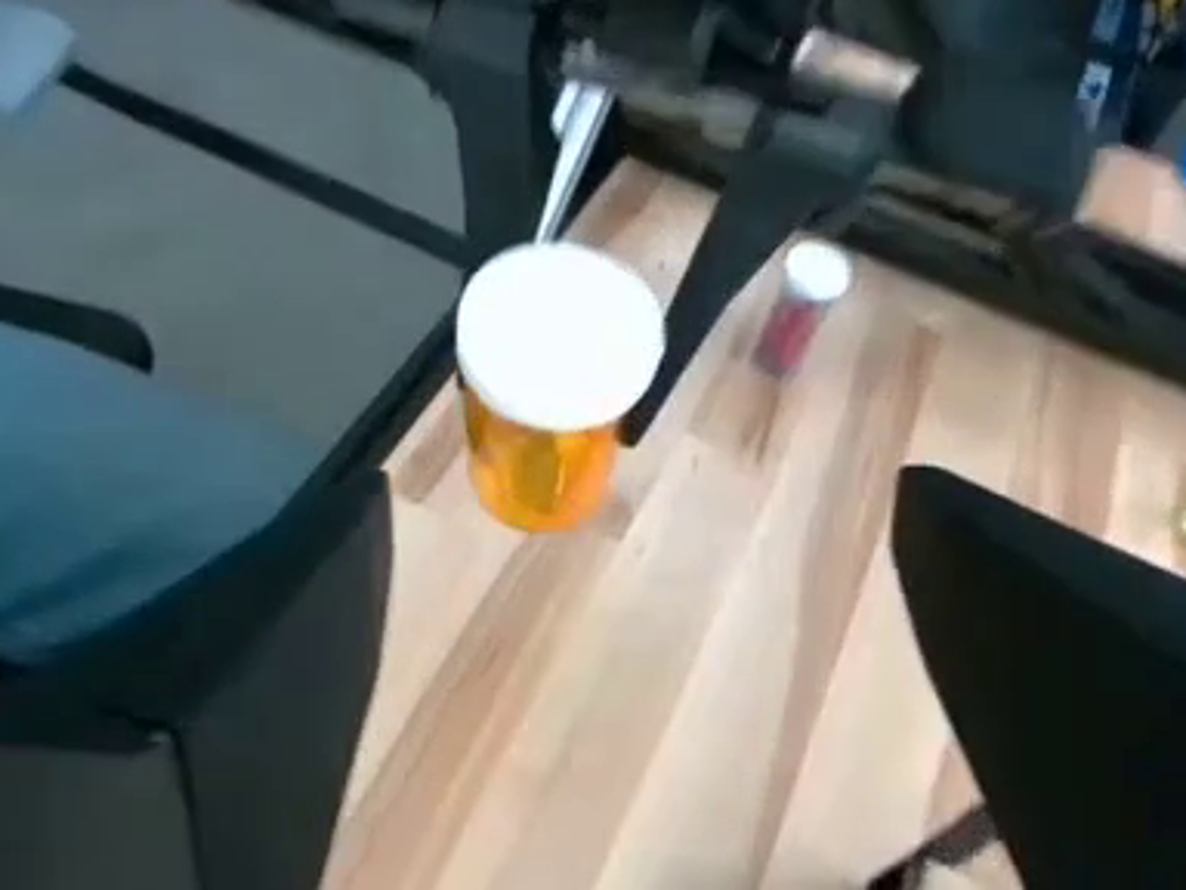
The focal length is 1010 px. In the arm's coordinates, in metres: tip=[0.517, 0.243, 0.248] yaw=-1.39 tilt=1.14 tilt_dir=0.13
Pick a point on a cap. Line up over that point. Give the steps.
Cap: pixel (560, 326)
Where the gripper would land: below the image
Error right in the image: about -0.007 m
Error up in the image: about 0.090 m
Image right, in the arm's axes = (cos(yaw), sin(yaw)) = (cos(-1.39), sin(-1.39)) = (0.180, -0.984)
Image up, in the arm's axes = (-sin(yaw), cos(yaw)) = (0.984, 0.180)
Move = error right * image right + error up * image up = -0.007 * (0.180, -0.984) + 0.090 * (0.984, 0.180) = (0.087, 0.023) m
Goal = tip + move = (0.517, 0.243) + (0.087, 0.023) = (0.604, 0.266) m
Distance to move = sqrt(0.087^2 + 0.023^2) = 0.090 m
Already lined up (within 0.02 m)? 0.090 >= 0.02, so no
